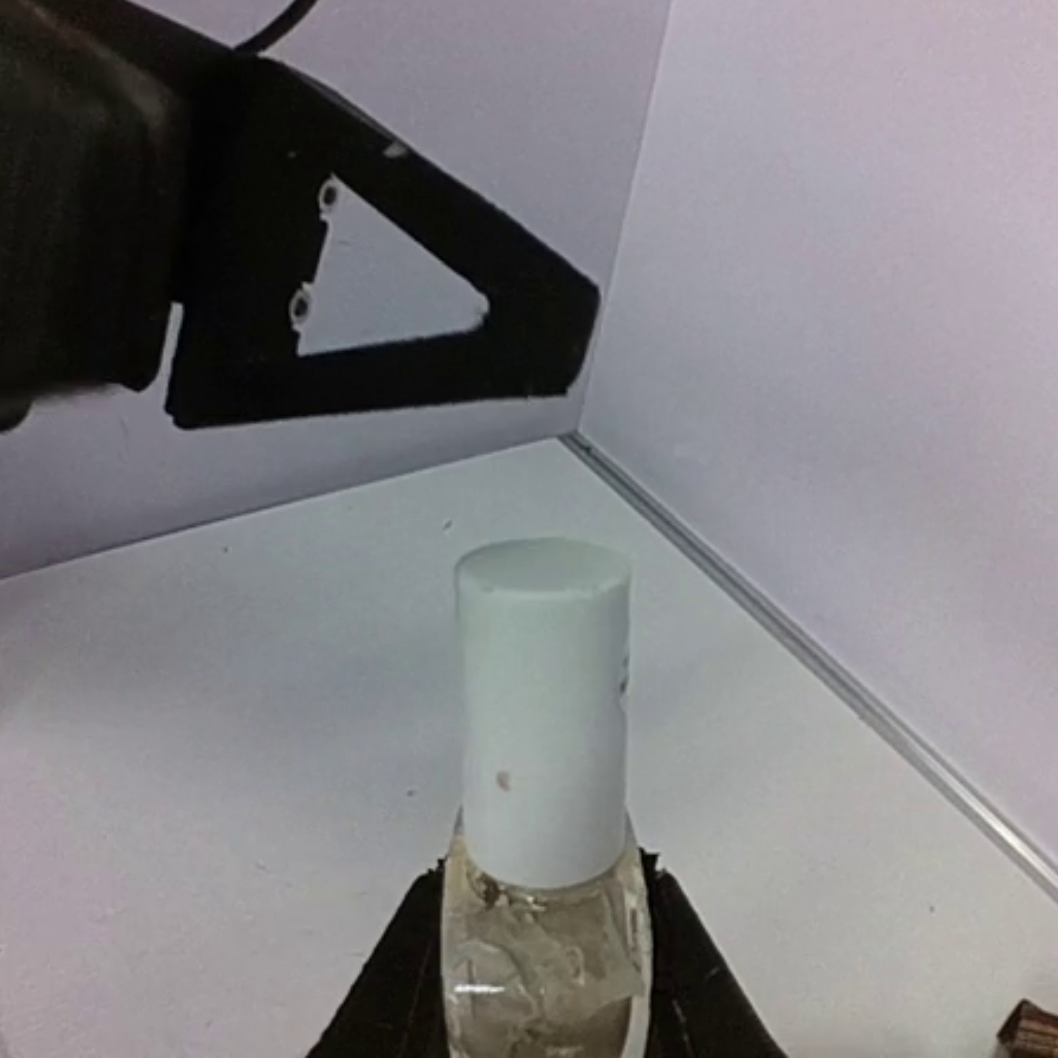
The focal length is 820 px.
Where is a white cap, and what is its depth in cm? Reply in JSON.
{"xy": [543, 607], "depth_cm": 6.9}
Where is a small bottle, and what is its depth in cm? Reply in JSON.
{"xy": [547, 905], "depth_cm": 7.2}
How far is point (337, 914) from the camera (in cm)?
45.4
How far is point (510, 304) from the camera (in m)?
0.110
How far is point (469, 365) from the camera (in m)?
0.113
